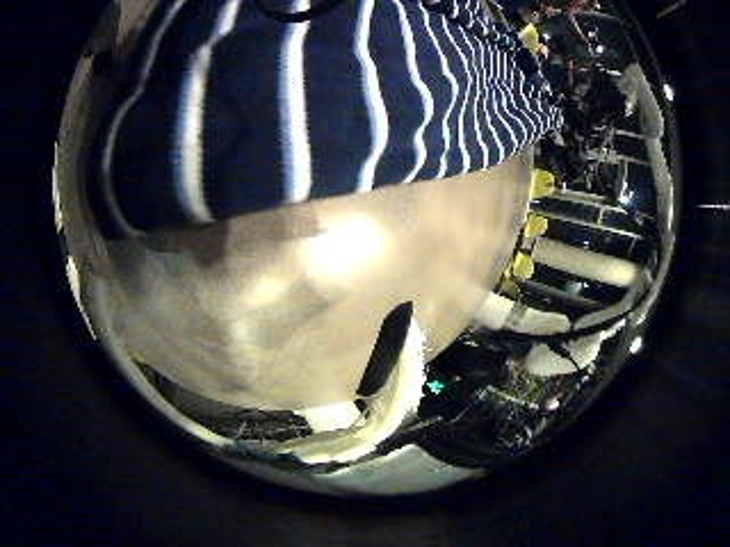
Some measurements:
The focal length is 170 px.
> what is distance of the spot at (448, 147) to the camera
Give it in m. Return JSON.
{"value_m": 0.097}
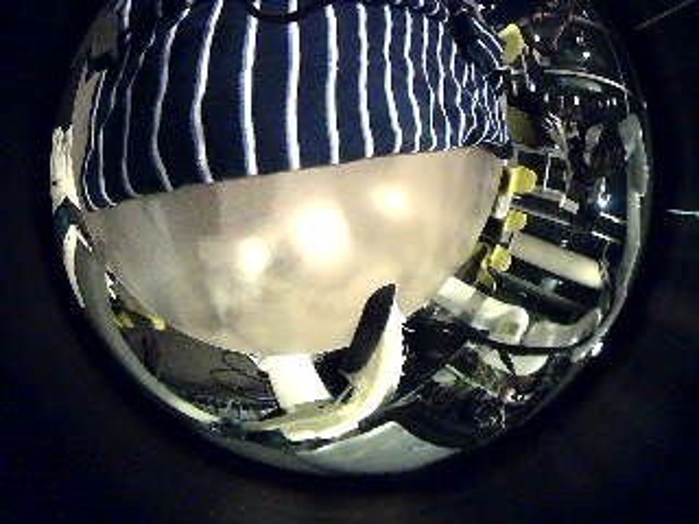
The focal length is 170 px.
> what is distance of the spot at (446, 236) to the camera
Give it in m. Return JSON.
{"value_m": 0.257}
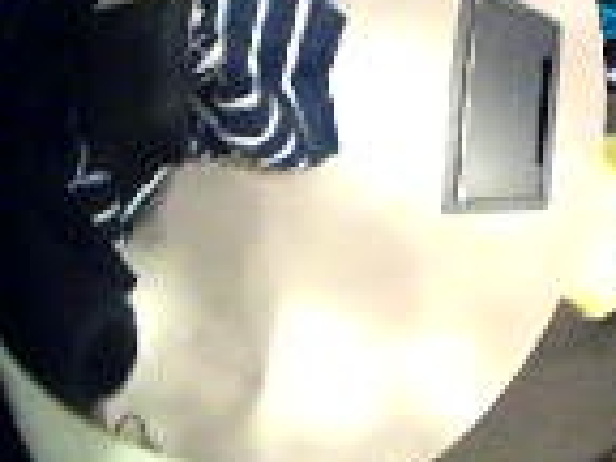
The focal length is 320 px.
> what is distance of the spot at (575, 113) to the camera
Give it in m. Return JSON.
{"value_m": 0.262}
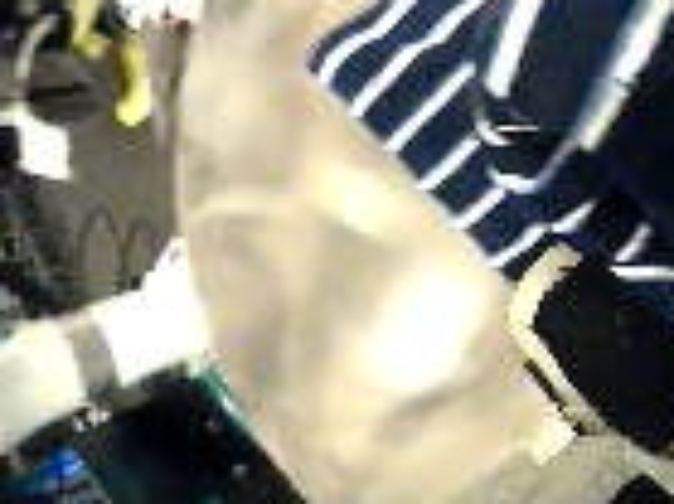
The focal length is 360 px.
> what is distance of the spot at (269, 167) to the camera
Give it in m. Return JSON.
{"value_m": 0.260}
